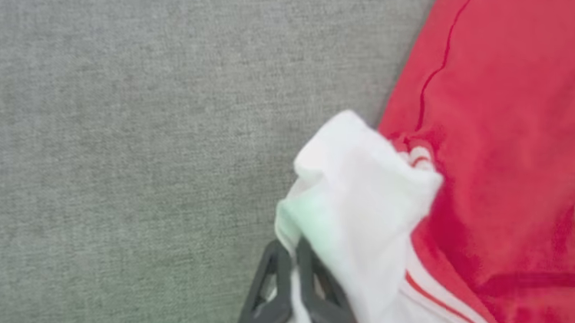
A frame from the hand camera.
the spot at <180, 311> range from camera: 122 mm
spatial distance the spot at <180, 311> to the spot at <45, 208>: 60 mm
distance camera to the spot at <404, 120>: 140 mm
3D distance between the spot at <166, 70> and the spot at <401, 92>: 93 mm
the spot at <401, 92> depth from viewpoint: 147 mm
